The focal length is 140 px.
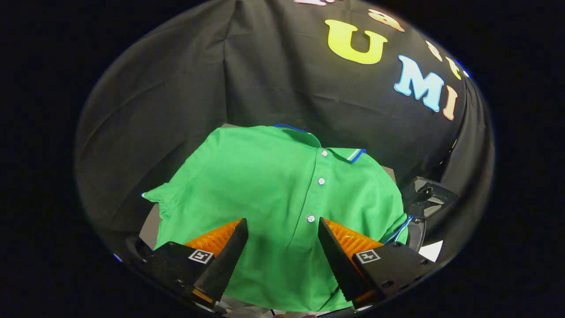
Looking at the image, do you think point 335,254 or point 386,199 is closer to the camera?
point 335,254

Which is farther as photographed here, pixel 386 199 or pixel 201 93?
pixel 201 93

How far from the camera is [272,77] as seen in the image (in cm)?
59.2

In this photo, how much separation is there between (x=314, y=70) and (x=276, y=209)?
71.4 centimetres

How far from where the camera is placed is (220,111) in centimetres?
66.0

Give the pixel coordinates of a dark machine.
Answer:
(425, 201)

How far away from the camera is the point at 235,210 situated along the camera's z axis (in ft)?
0.53

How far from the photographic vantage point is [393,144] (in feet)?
2.37

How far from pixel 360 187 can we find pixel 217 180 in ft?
0.65

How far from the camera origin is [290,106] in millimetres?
723

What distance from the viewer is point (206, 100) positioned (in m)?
0.55

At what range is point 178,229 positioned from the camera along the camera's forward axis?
0.421ft

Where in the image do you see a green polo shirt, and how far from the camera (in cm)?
(269,185), 18.5 cm

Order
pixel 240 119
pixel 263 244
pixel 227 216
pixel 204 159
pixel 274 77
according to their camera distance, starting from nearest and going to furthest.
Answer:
pixel 263 244 → pixel 227 216 → pixel 204 159 → pixel 274 77 → pixel 240 119

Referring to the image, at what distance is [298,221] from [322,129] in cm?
73.9

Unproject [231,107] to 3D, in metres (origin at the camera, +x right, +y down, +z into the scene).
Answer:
(-0.300, -0.362, 0.690)

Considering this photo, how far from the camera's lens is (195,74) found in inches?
16.01

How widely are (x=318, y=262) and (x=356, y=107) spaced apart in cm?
77.9

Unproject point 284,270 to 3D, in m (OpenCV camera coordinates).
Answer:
(-0.001, 0.125, 0.111)
